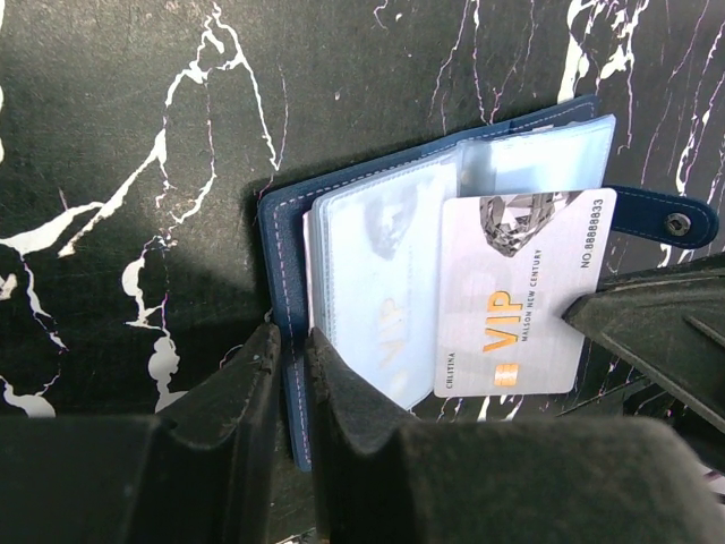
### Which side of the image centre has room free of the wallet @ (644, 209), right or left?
Left

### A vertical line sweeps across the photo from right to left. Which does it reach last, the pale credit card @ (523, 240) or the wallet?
The pale credit card

